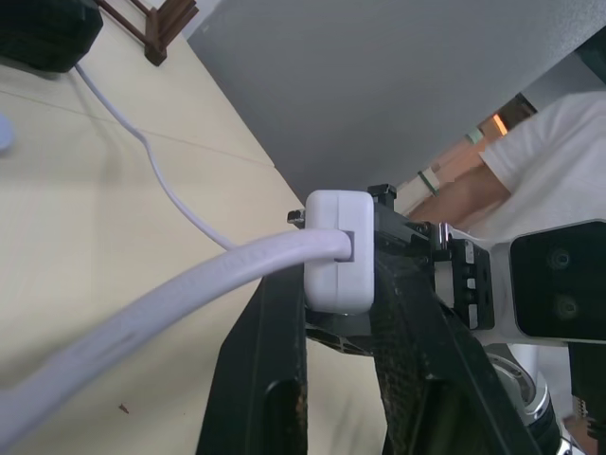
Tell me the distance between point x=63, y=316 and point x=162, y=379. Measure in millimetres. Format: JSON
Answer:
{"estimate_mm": 61}
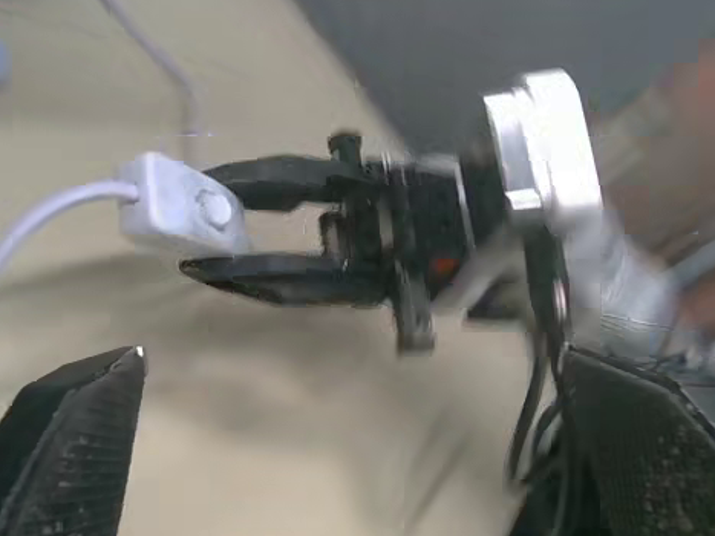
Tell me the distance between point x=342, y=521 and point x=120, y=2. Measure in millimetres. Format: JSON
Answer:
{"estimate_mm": 343}
